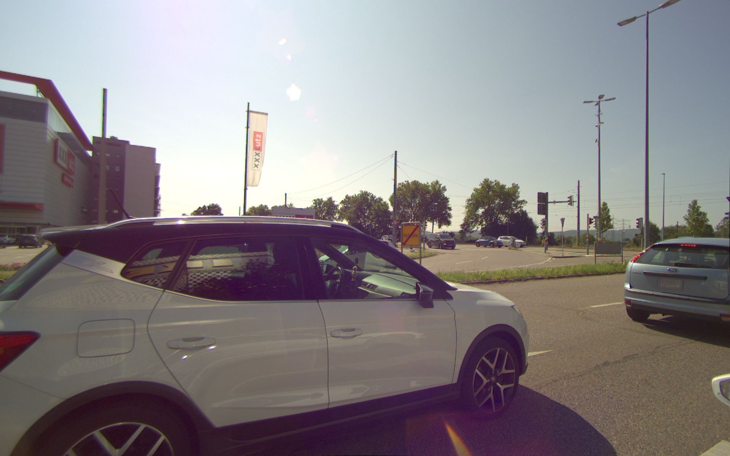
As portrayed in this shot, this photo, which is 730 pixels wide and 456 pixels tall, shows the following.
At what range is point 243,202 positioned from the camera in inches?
1014

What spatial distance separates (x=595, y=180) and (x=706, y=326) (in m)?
34.6

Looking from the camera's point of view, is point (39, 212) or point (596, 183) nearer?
point (596, 183)

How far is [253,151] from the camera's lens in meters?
26.2

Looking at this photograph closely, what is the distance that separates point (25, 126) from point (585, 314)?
8769 centimetres

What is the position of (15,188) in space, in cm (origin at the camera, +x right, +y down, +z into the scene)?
(-6024, -691, 6401)

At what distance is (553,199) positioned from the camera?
42451 mm

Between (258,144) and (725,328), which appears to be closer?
(725,328)

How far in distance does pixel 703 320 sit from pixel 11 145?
8912cm

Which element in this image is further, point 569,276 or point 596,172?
point 596,172

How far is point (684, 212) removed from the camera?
198 ft

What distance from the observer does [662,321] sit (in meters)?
6.36

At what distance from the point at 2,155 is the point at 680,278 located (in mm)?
88792

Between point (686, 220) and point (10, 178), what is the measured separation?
11171cm

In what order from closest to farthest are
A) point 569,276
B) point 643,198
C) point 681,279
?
point 681,279
point 569,276
point 643,198

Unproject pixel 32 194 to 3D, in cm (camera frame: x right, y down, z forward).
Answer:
(-5833, -602, 6505)

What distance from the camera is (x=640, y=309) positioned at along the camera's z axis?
265 inches

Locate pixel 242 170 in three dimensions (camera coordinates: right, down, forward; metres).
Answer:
(-8.72, -4.03, 26.12)

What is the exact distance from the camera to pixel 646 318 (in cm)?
660

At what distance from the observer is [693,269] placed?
5.62 metres

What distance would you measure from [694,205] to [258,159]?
67732 mm

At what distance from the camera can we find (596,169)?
36031 mm

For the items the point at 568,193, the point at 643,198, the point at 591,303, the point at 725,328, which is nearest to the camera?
the point at 725,328
